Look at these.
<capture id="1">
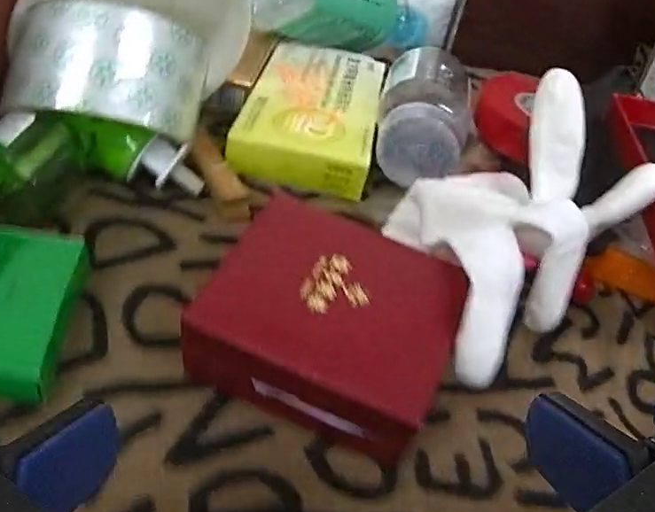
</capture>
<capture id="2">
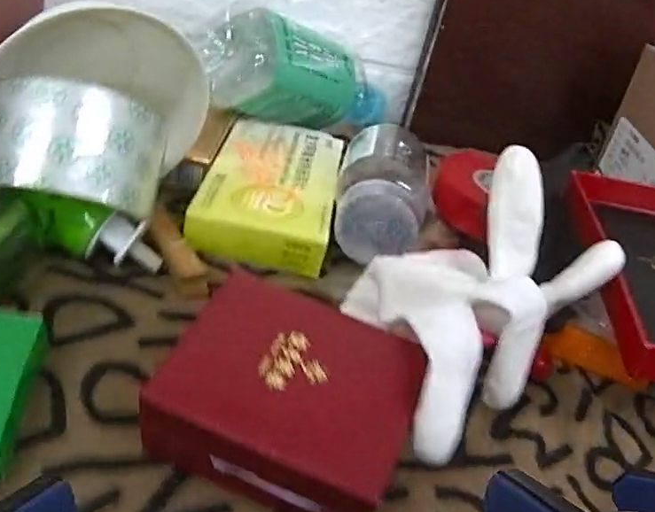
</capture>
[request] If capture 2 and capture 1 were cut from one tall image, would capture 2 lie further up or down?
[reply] up
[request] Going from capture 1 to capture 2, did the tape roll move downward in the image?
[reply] yes
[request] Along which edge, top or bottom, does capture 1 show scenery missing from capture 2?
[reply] bottom
